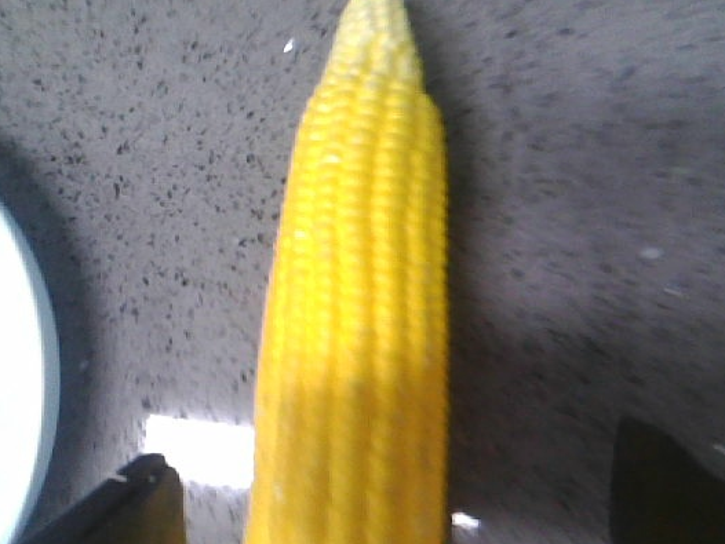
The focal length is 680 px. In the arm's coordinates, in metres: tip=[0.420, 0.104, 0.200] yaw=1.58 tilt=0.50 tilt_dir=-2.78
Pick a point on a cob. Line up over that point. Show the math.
Cob: at (345, 533)
Spot straight below the gripper: (440, 465)
Offset right in the image ~ -0.020 m
Offset up in the image ~ -0.014 m
Image right, in the arm's axes = (cos(yaw), sin(yaw)) = (cos(1.58), sin(1.58)) = (-0.009, 1.000)
Image up, in the arm's axes = (-sin(yaw), cos(yaw)) = (-1.000, -0.009)
Move = offset right * image right + offset up * image up = -0.020 * (-0.009, 1.000) + (-0.014) * (-1.000, -0.009) = (0.014, -0.020) m
New position = tip + move = (0.420, 0.104) + (0.014, -0.020) = (0.434, 0.084) m
Distance to move = sqrt(0.014**2 + (-0.020)**2) = 0.024 m
Lined up already (within 0.02 m)? 0.024 >= 0.02, so no
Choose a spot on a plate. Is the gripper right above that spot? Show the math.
Plate: at (4, 347)
Spot straight below the gripper: (440, 465)
Offset right in the image ~ -0.137 m
Offset up in the image ~ 0.033 m
Image right, in the arm's axes = (cos(yaw), sin(yaw)) = (cos(1.58), sin(1.58)) = (-0.009, 1.000)
Image up, in the arm's axes = (-sin(yaw), cos(yaw)) = (-1.000, -0.009)
Move = offset right * image right + offset up * image up = -0.137 * (-0.009, 1.000) + 0.033 * (-1.000, -0.009) = (-0.032, -0.137) m
New position = tip + move = (0.420, 0.104) + (-0.032, -0.137) = (0.388, -0.033) m
Distance to move = sqrt((-0.032)**2 + (-0.137)**2) = 0.141 m
Lined up (within 0.02 m)? 0.141 >= 0.02, so no
